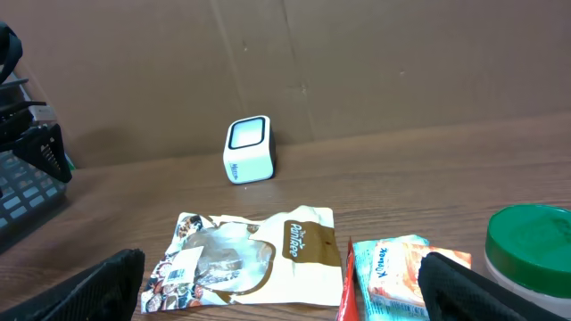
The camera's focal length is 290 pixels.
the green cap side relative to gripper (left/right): right
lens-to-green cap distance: 19.5 cm
